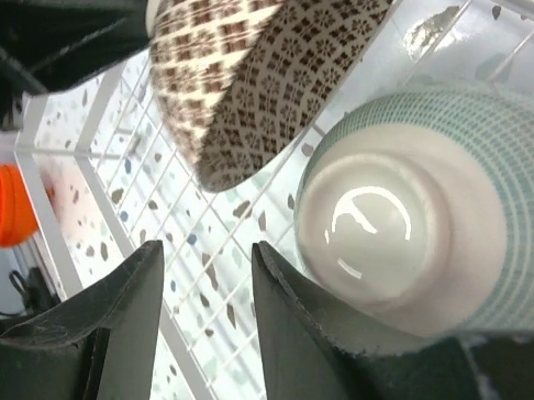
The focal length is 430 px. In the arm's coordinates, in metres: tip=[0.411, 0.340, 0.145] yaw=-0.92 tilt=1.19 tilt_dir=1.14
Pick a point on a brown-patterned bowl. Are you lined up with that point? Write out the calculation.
Brown-patterned bowl: at (268, 12)
Going straight down, the gripper lands at: (389, 243)
Gap right in the image: about 0.044 m (as if seen from straight overhead; perspective puts the point's pixel left of the landing spot)
Gap up in the image: about 0.062 m
Image right, in the arm's axes = (cos(yaw), sin(yaw)) = (cos(-0.92), sin(-0.92)) = (0.606, -0.796)
Image up, in the arm's axes = (-sin(yaw), cos(yaw)) = (0.796, 0.606)
Move = gap right * image right + gap up * image up = 0.044 * (0.606, -0.796) + 0.062 * (0.796, 0.606) = (0.076, 0.003) m
New position = tip + move = (0.411, 0.340) + (0.076, 0.003) = (0.487, 0.343) m
Length of the move = sqrt(0.076^2 + 0.003^2) = 0.076 m
Lined up (within 0.02 m)? 0.076 >= 0.02, so no
